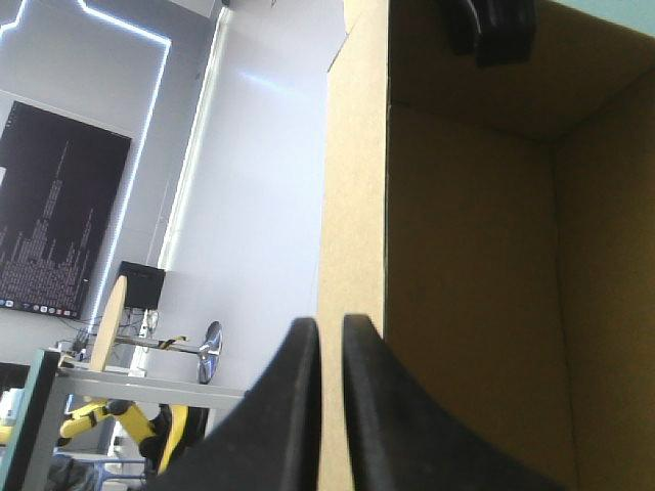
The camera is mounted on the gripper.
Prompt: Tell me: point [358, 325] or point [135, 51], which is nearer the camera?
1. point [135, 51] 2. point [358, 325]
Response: 2.

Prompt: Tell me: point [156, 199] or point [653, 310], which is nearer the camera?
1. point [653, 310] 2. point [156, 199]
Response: 1.

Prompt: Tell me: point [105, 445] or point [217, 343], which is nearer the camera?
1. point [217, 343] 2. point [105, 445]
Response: 1.

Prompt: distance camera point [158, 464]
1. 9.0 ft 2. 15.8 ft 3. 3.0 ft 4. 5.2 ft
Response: 1.

